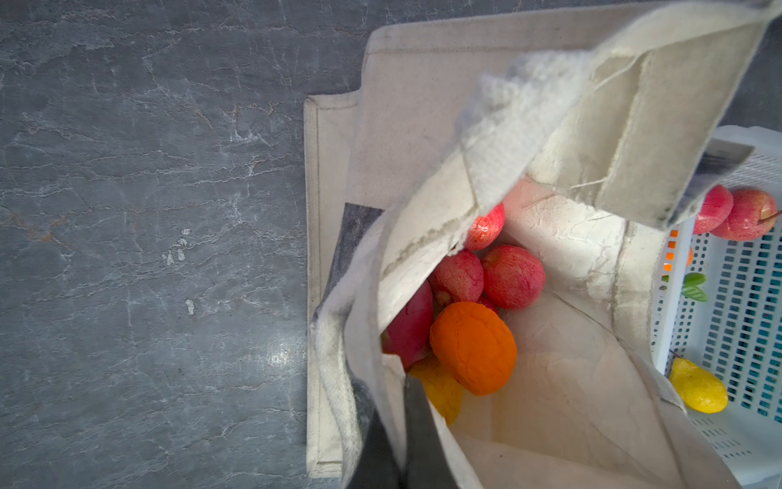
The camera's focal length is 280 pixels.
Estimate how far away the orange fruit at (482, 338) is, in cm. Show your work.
Physical size ≈ 5.7 cm
Edges: (449, 371), (501, 320)
Size in the image = sqrt((501 - 449)^2 + (371 - 320)^2) = 73 px
Depth = focal length * physical size / size in the image = 280 * 5.7 / 73 = 21.9 cm
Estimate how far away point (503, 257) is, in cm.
27.5
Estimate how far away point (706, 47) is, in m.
0.078
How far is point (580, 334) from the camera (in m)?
0.256
